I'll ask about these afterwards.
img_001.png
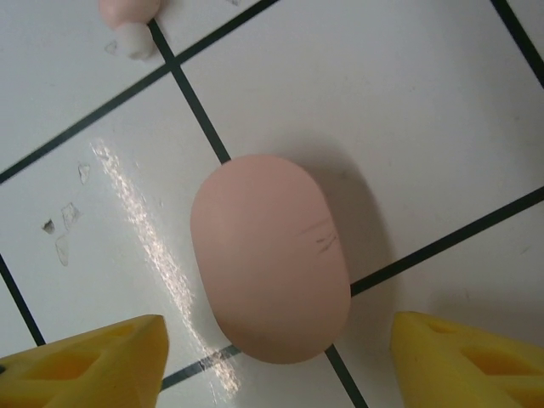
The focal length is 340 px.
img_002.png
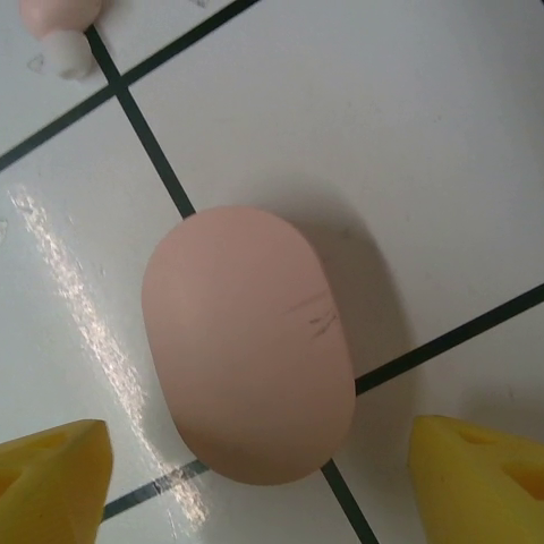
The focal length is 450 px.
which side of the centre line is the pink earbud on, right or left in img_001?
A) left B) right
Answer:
A)
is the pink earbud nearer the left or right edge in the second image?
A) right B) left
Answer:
B)
